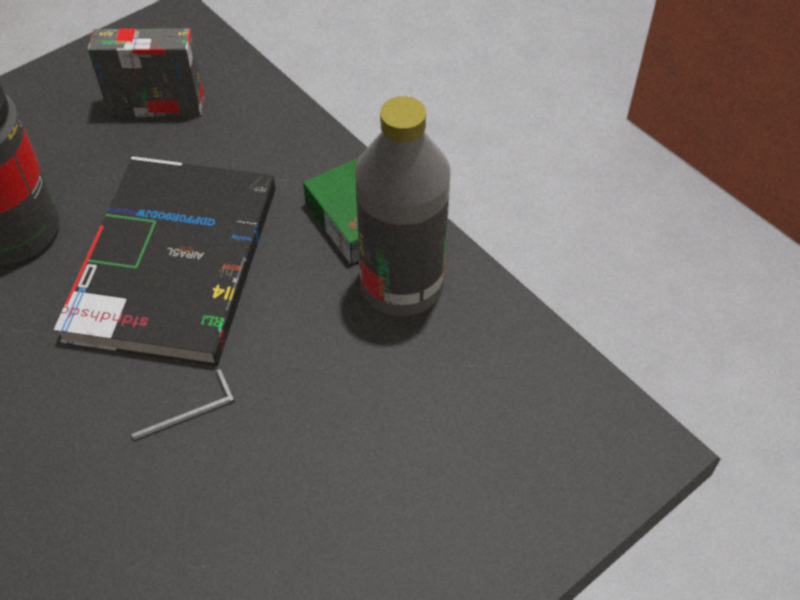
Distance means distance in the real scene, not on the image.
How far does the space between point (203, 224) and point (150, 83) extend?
15.5 cm

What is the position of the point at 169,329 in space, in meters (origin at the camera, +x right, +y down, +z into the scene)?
(-0.172, 0.022, 0.754)

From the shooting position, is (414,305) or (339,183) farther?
(339,183)

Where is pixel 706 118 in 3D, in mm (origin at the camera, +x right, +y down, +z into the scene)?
(526, -312, 1738)

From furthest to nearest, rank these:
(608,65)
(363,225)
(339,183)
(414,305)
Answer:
(608,65), (339,183), (414,305), (363,225)

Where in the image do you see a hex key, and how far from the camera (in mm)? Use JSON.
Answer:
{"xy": [193, 412], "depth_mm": 728}

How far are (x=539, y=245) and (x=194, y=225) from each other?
997 mm

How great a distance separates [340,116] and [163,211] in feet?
3.686

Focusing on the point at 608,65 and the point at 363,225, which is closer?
the point at 363,225

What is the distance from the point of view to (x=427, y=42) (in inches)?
80.09

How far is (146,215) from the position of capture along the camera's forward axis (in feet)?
2.689

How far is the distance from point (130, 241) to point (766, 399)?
1092 millimetres

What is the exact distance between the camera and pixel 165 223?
81.5 centimetres

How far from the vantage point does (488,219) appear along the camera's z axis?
1.759m

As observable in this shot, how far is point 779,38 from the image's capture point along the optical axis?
152.9cm

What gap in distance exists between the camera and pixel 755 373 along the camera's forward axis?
62.01 inches

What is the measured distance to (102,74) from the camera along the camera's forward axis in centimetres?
87.1

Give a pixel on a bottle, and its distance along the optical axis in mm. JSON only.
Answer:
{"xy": [402, 212], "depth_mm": 685}

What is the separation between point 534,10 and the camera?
6.871ft
